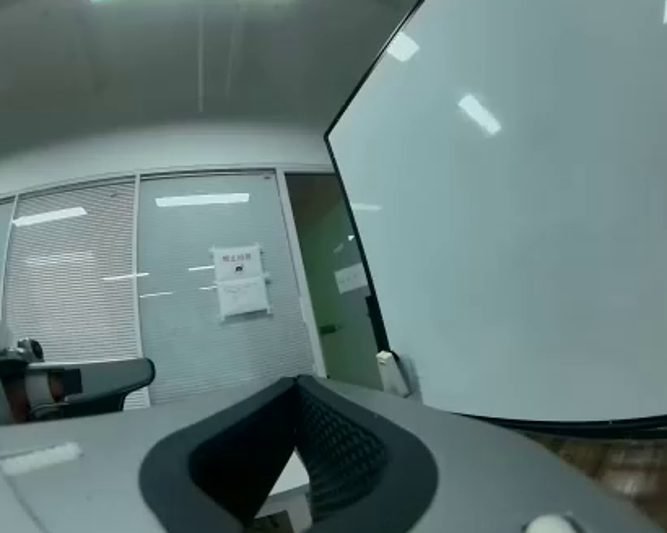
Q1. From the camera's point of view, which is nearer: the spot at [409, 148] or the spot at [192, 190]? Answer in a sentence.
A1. The spot at [409, 148] and the spot at [192, 190] differ in depth, and the closer of them is the spot at [409, 148].

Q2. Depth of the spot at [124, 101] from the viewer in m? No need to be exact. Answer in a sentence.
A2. From the viewpoint of this photo, the spot at [124, 101] is 1.5 m away.

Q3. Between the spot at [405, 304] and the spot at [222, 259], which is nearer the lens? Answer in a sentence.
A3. For the spot at [222, 259] versus the spot at [405, 304], closer to the camera is the spot at [405, 304].

